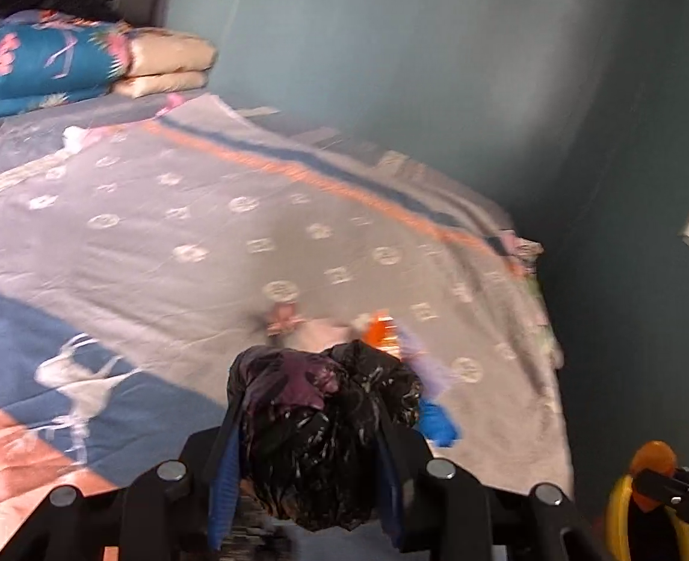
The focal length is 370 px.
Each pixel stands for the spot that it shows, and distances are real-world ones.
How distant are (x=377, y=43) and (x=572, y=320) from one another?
4.871 feet

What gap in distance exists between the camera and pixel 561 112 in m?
1.38

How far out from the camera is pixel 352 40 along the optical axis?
1.53 m

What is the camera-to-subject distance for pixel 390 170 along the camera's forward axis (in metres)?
1.35

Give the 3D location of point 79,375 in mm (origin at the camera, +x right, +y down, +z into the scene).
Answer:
(-248, 86, 275)

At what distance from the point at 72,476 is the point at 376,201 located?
802mm

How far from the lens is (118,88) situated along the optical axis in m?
1.26

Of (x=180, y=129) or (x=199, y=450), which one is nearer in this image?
(x=199, y=450)

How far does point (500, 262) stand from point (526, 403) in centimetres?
42.1

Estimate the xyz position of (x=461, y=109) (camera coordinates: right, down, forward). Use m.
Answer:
(0.556, -0.796, 1.538)

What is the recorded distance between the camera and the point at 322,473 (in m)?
0.09

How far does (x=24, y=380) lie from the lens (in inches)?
9.34

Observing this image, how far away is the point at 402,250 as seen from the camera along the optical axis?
702 millimetres

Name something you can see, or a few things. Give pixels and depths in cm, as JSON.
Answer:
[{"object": "crumpled black plastic bag", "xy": [327, 435], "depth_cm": 9.1}]

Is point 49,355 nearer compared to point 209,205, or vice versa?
point 49,355

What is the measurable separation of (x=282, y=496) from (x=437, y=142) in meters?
1.78

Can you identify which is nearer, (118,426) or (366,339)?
(118,426)

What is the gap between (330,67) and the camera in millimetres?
1629
